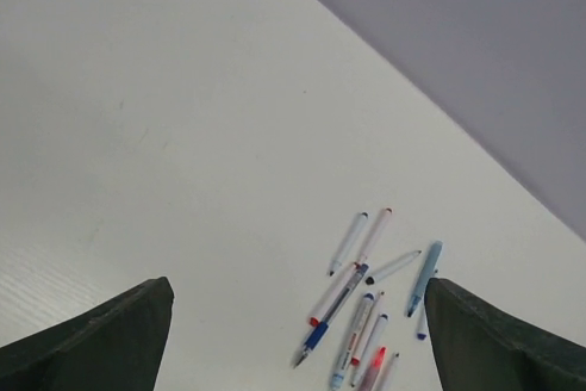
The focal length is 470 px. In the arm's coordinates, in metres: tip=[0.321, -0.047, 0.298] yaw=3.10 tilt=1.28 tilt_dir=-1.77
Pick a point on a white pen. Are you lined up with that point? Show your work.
White pen: at (362, 218)
Going straight down, the gripper lands at: (153, 364)
Gap right in the picture ≈ 0.207 m
Gap up in the picture ≈ 0.166 m
Picture right, in the arm's axes = (cos(yaw), sin(yaw)) = (cos(3.10), sin(3.10)) = (-0.999, 0.042)
Picture up, in the arm's axes = (-sin(yaw), cos(yaw)) = (-0.042, -0.999)
Move = gap right × picture right + gap up × picture up = 0.207 × (-0.999, 0.042) + 0.166 × (-0.042, -0.999) = (-0.214, -0.157) m
Goal = tip + move = (0.321, -0.047) + (-0.214, -0.157) = (0.107, -0.204) m
Length of the move = √((-0.214)² + (-0.157)²) = 0.265 m
Lined up (within 0.02 m)? 0.265 ≥ 0.02, so no
